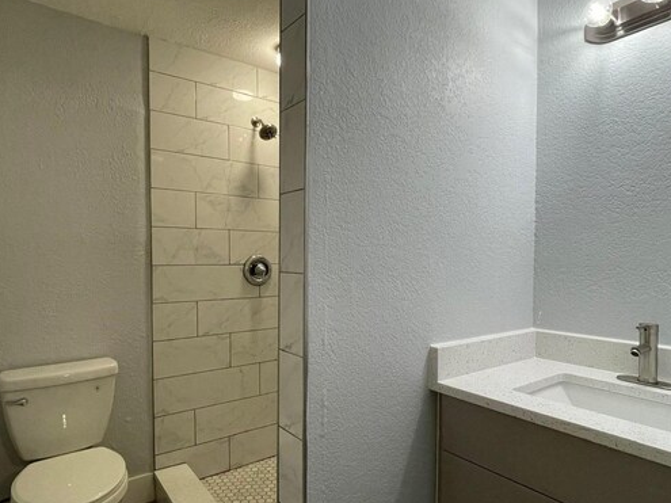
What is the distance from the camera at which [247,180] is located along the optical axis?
7.94ft

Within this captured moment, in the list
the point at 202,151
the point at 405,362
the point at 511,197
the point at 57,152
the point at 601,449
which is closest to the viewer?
the point at 601,449

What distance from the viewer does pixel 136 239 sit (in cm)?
210

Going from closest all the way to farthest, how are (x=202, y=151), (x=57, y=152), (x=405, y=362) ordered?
1. (x=405, y=362)
2. (x=57, y=152)
3. (x=202, y=151)

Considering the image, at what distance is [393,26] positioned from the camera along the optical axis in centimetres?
124

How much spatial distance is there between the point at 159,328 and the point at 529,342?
1.73m

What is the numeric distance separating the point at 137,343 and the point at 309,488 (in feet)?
4.54

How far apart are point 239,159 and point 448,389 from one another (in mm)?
1715

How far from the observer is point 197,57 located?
2.27 m

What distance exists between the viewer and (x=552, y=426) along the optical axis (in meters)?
0.99

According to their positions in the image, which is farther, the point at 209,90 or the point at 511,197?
the point at 209,90

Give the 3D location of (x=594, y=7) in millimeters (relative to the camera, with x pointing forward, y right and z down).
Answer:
(1427, 894, -838)

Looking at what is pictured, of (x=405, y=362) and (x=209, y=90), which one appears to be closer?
(x=405, y=362)

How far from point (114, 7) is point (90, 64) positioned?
0.27 m

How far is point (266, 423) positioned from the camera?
249cm

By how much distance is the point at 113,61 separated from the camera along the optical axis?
206 centimetres

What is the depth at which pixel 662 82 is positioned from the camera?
132cm

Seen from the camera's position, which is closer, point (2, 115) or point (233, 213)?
point (2, 115)

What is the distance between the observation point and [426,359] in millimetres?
1305

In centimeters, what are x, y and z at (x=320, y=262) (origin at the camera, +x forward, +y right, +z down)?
(109, -4, 3)

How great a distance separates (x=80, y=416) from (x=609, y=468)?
194 cm

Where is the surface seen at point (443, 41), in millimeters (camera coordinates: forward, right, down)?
(1352, 351, -671)

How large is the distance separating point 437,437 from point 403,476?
0.16 m
